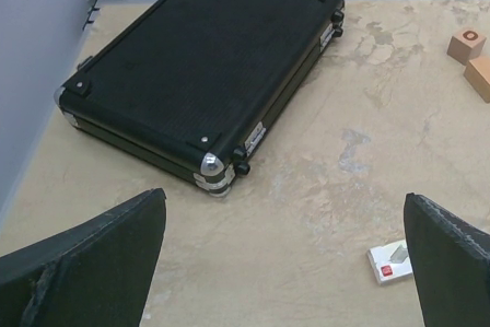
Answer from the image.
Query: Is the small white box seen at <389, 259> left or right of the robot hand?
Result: right
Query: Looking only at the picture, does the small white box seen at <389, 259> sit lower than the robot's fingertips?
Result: yes
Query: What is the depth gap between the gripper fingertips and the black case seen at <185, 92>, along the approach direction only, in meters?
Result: around 0.235 meters
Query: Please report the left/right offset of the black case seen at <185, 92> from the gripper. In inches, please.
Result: 4.5 inches left
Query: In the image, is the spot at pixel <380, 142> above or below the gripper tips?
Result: above
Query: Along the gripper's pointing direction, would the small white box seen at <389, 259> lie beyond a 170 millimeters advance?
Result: no
